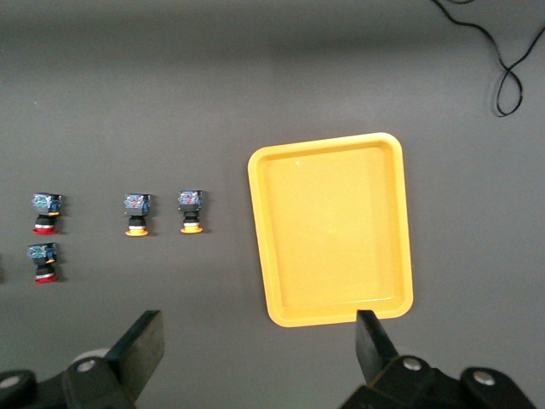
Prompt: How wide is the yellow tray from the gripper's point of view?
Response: 26.4 centimetres

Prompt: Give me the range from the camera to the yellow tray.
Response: 59.9 centimetres

